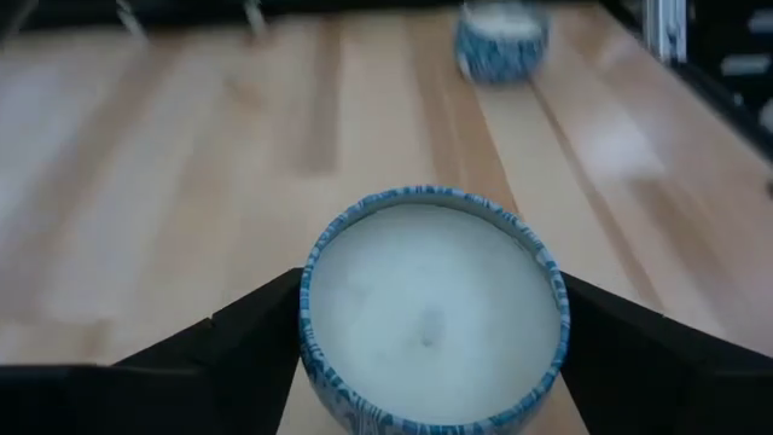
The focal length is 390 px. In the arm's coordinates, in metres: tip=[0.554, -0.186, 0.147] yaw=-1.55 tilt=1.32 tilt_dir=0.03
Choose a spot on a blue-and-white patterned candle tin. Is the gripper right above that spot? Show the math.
Blue-and-white patterned candle tin: pixel (431, 307)
Where the gripper would land: (425, 289)
Gap right in the picture ≈ 0.000 m
Gap up in the picture ≈ -0.015 m
Picture right, in the arm's axes = (cos(yaw), sin(yaw)) = (cos(-1.55), sin(-1.55)) = (0.021, -1.000)
Picture up, in the arm's axes = (-sin(yaw), cos(yaw)) = (1.000, 0.021)
Move = gap right × picture right + gap up × picture up = 0.000 × (0.021, -1.000) + (-0.015) × (1.000, 0.021) = (-0.015, 0.000) m
Goal = tip + move = (0.554, -0.186) + (-0.015, 0.000) = (0.539, -0.186) m
Length of the move = √((-0.015)² + 0.000²) = 0.015 m
Lined up (within 0.02 m)? 0.015 < 0.02, so yes
